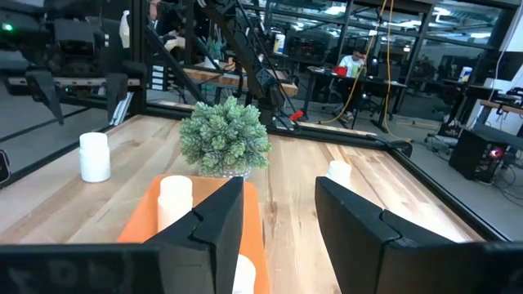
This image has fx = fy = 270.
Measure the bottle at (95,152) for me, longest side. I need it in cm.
7.7
